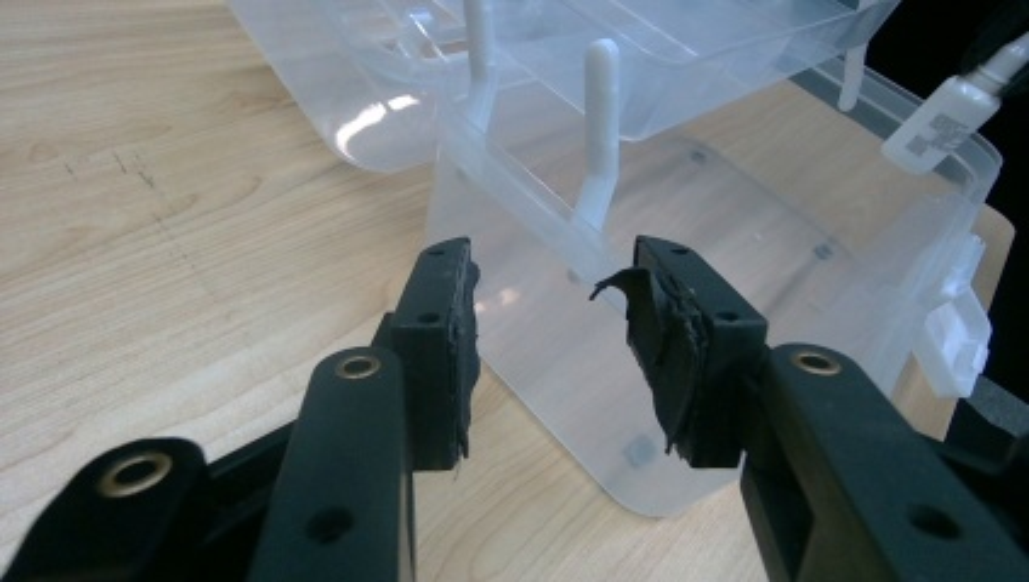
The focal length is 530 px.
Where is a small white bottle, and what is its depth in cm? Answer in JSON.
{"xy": [962, 103], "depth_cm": 29.3}
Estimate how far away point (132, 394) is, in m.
0.198
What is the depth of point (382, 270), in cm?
26.8
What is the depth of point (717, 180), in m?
0.416
